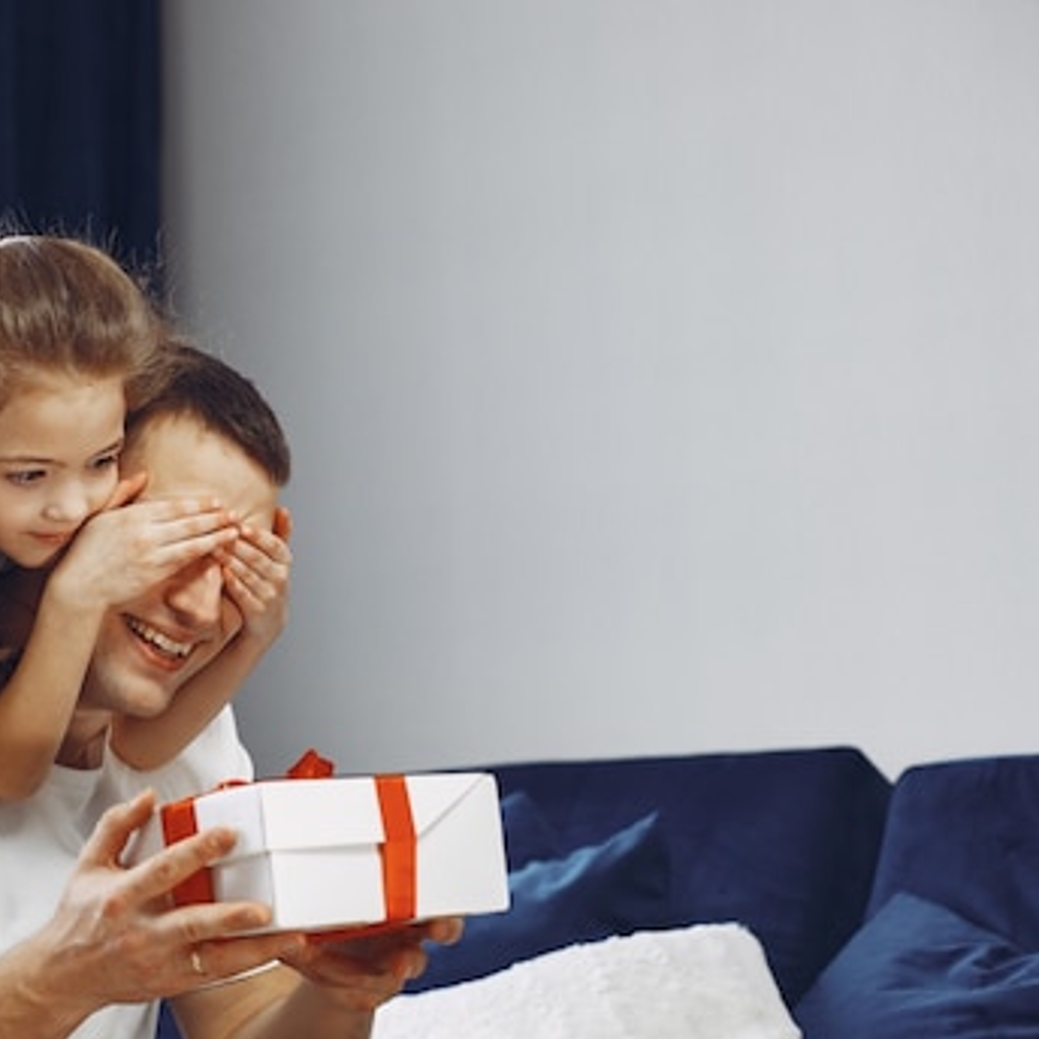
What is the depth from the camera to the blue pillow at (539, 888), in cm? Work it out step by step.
Opposite edges: (411, 985), (666, 912)
True span across the line of sight ≈ 28.1 cm
Apparent span = √((666 - 411)² + (985 - 912)²) = 265 px
Focal length ≈ 2080 px
Distance from the camera = focal length × true span / apparent span = 2080 × 28.1 / 265 = 220.6 cm
